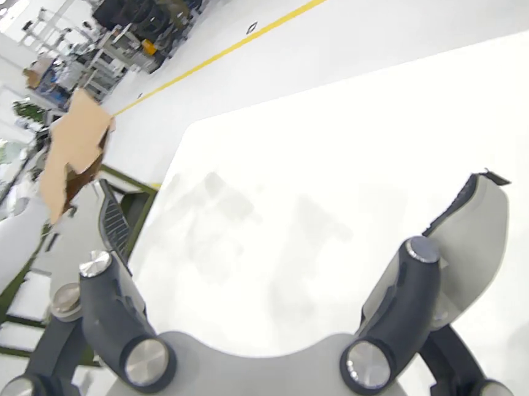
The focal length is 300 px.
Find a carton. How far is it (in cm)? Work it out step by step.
Pixel: (74, 151)
Edge pixels: (51, 222), (91, 96)
Size in the image = sqrt((91 - 51)**2 + (222 - 96)**2) = 132 px
Real size ~ 19.0 cm
Distance from the camera = focal length * real size / size in the image = 300 * 19.0 / 132 = 43.2 cm
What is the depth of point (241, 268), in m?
0.45
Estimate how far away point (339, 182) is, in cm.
39.9
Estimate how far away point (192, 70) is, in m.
2.84
